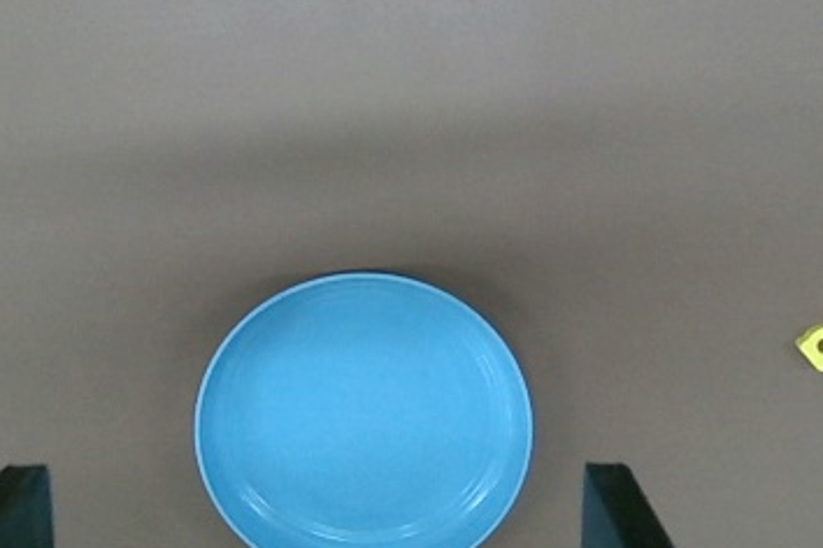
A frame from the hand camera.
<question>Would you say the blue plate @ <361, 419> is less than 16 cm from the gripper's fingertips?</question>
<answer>No</answer>
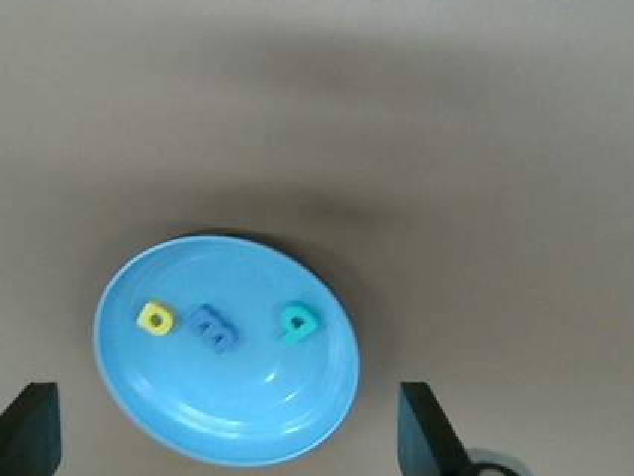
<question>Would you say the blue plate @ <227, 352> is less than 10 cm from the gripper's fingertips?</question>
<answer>No</answer>
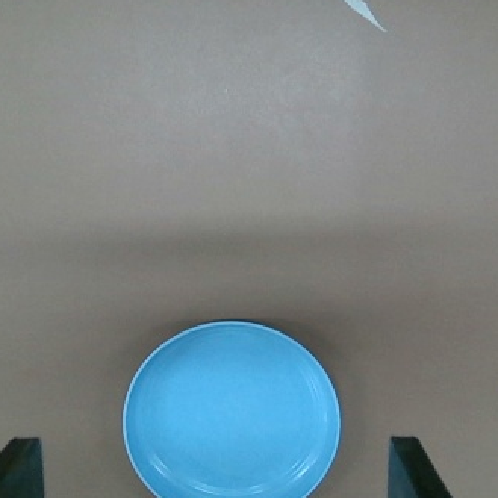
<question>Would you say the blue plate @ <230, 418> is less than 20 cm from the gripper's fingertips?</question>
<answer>No</answer>
